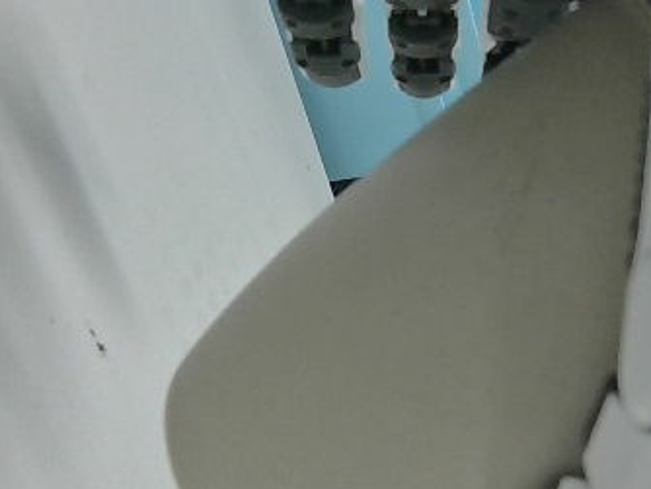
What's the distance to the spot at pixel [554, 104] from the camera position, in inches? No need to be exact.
4 in.
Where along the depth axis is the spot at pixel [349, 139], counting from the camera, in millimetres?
603 mm.
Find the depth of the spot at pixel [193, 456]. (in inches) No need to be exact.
5 in.
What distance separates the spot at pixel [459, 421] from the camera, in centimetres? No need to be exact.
12 cm.
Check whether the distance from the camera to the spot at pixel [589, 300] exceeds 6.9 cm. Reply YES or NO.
YES.
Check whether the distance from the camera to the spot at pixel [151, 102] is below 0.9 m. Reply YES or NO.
YES.
